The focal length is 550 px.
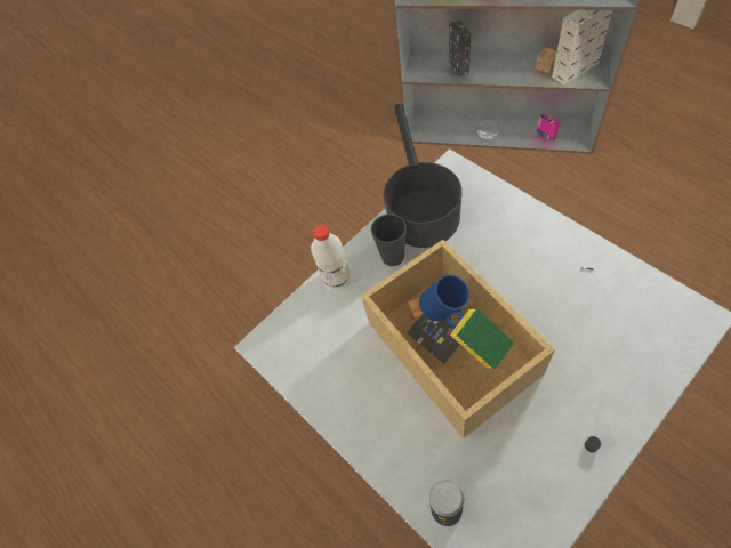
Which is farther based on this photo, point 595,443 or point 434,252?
point 434,252

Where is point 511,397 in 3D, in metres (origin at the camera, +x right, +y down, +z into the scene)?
(0.267, 0.227, 1.005)

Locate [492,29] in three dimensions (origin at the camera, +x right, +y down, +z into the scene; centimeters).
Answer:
(45.5, -87.5, 195.7)

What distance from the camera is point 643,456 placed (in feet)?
5.110

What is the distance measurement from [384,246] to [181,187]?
1.486m

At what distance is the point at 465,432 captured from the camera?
3.187 ft

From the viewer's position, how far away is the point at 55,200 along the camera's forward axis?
238.5 cm

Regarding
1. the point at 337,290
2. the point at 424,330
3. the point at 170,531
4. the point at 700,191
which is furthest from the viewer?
the point at 700,191

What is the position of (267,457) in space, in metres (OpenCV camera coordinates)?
(-0.302, 0.567, 1.695)

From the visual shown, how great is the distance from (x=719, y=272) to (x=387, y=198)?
1270 mm

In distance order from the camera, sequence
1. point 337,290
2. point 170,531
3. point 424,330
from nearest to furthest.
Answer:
point 424,330 → point 337,290 → point 170,531

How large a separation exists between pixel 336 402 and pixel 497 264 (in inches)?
17.68

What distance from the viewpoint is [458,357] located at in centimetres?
107.9

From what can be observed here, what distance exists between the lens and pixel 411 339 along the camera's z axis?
1.112 meters

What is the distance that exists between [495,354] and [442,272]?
0.263 m

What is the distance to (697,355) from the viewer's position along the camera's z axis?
1024 millimetres

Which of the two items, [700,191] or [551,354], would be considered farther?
[700,191]

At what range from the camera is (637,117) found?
2198mm

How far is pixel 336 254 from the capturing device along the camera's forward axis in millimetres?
1087

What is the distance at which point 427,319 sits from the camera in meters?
1.047

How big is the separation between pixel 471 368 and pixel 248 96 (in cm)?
196.5

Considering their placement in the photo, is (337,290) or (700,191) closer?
(337,290)

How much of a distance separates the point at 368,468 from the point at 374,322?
0.275 m
